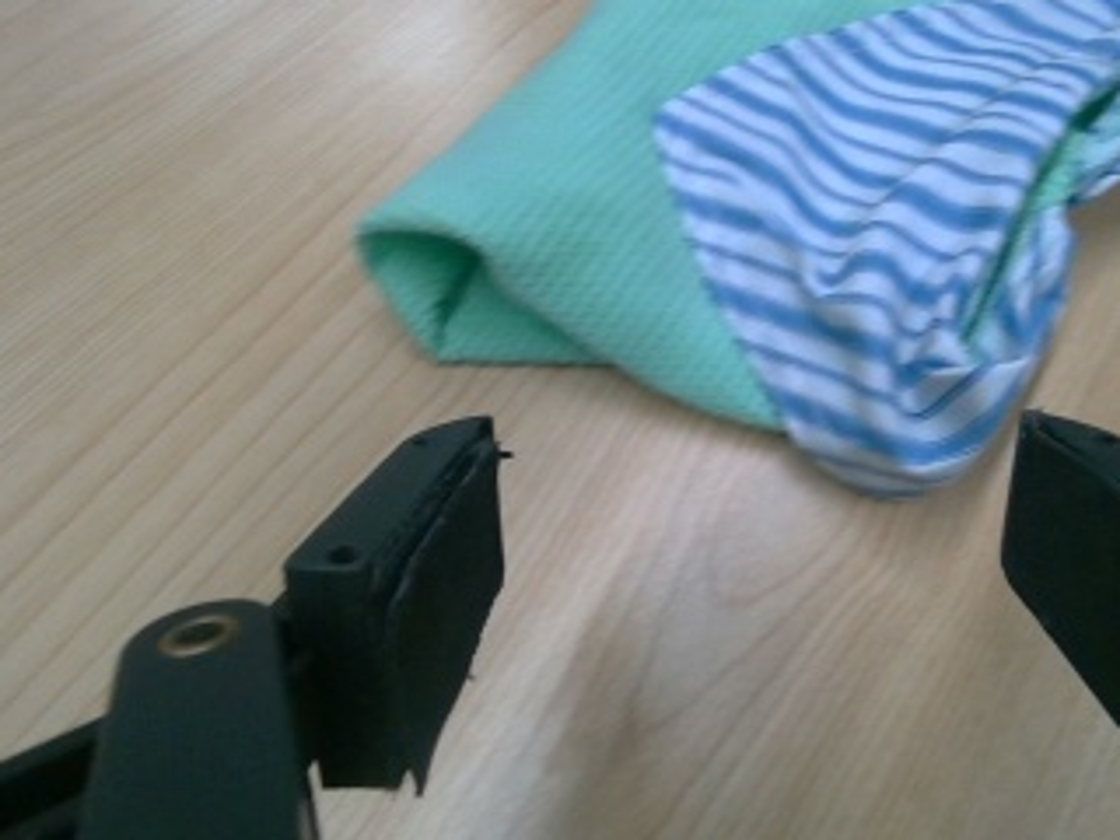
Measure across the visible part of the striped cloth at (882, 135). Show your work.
Actual size: about 8.4 cm
Edge pixels: (758, 56), (1070, 257)
Size in the image = sqrt((1070 - 758)^2 + (257 - 56)^2) = 371 px
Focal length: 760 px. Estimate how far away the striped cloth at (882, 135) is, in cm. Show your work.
Distance from the camera = focal length * actual size / size in the image = 760 * 8.4 / 371 = 17.2 cm
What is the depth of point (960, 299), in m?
0.14
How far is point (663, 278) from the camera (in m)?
0.15
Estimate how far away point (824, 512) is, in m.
0.15
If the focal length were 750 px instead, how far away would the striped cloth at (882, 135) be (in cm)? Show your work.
Distance from the camera = focal length * actual size / size in the image = 750 * 8.4 / 371 = 17.0 cm
